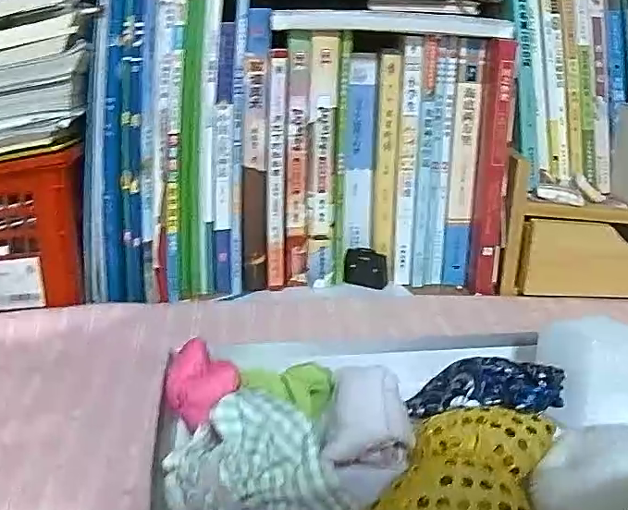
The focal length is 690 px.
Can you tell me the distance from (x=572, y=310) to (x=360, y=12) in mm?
309

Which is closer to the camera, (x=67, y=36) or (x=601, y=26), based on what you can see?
(x=67, y=36)

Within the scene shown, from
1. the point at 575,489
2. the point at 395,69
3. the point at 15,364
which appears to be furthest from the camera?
the point at 395,69

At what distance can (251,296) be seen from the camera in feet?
1.986

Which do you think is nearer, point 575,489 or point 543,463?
point 575,489

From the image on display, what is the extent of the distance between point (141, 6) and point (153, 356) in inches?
10.34

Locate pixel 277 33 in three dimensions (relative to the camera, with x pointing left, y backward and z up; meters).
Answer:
(0.035, -0.549, 0.182)

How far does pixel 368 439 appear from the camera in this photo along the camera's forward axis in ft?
1.032

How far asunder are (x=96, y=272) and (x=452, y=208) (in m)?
0.313

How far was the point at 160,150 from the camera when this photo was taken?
54.1cm

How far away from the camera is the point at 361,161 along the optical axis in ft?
1.980

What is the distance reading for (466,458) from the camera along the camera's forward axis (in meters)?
0.303

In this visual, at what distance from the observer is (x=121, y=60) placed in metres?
0.512

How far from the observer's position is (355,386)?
1.087 ft

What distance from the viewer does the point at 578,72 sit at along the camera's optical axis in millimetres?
598

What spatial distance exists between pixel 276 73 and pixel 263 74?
11 millimetres

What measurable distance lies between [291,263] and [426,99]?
0.184 metres

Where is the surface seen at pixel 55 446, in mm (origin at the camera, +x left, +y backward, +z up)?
(153, -372, -104)

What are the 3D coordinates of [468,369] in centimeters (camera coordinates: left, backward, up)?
(-8.4, -36.9, -6.2)

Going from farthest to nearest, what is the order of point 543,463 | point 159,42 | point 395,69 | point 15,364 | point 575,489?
point 395,69
point 159,42
point 15,364
point 543,463
point 575,489

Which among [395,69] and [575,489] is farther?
[395,69]

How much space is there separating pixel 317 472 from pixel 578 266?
0.389m

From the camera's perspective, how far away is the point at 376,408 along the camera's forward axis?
1.056 feet
